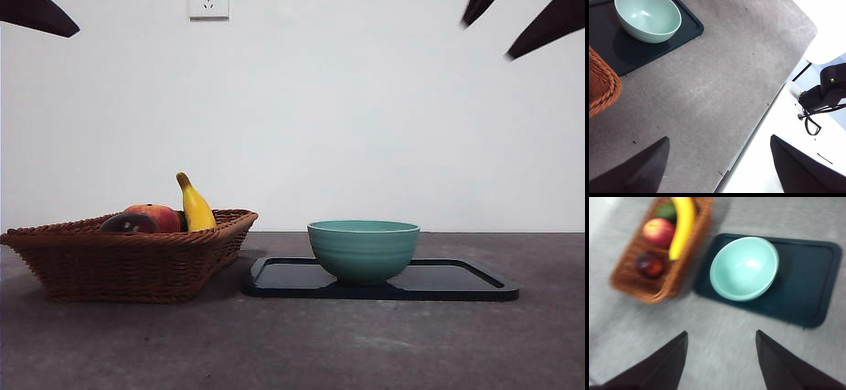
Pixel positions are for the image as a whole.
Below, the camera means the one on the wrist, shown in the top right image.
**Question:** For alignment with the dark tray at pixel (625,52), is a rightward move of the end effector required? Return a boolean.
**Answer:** False

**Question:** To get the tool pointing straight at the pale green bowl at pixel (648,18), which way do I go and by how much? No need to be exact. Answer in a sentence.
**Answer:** Move 16 centimetres to the left and 9 centimetres up to align with the pale green bowl at pixel (648,18).

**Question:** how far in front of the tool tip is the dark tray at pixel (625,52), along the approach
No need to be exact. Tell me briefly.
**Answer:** The dark tray at pixel (625,52): 25 centimetres.

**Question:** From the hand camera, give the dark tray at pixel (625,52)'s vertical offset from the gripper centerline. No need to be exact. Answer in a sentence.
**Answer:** Move 3 centimetres up.

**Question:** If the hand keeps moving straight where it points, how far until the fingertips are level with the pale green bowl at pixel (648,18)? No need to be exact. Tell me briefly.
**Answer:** Approx. 34 centimetres.

